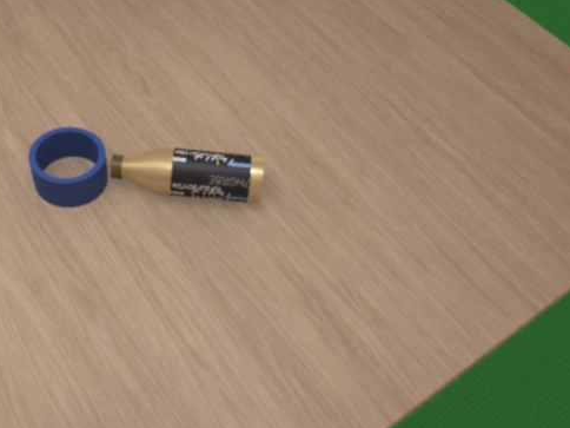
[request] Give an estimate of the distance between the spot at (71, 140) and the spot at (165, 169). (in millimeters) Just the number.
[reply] 138
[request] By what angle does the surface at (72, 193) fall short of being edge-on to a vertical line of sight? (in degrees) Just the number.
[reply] 0
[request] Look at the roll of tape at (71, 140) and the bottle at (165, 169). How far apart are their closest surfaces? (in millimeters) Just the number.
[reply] 7
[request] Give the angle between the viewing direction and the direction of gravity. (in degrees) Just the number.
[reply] 38
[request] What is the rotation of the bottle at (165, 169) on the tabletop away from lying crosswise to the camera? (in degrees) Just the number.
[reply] 0
